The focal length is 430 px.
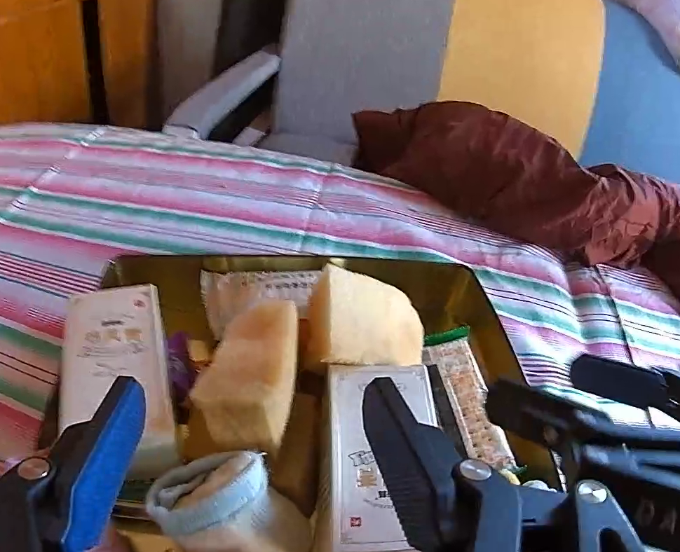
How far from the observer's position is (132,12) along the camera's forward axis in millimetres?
959

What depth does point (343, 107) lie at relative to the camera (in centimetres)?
95.5

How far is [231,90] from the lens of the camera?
72.6cm

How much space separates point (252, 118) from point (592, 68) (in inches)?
34.31

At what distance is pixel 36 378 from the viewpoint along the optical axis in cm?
24.1

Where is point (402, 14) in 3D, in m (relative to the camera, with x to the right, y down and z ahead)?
(0.166, -0.575, 0.828)

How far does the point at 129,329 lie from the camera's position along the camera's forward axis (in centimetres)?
19.7

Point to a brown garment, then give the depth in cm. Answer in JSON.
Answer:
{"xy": [542, 185], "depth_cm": 41.8}

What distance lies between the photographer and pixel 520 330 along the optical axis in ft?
1.144

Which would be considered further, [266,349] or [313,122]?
[313,122]

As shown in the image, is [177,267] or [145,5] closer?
[177,267]

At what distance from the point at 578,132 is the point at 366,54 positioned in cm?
53.9

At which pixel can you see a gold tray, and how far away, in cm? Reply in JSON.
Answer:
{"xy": [463, 307], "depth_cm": 32.8}

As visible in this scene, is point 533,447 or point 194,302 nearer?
point 533,447

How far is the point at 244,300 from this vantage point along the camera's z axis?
0.262 metres

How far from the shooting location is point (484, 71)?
0.859m

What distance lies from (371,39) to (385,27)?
0.043m

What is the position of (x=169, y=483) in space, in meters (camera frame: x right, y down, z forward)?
(-0.072, 0.094, 0.165)

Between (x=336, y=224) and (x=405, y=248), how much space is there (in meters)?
0.071
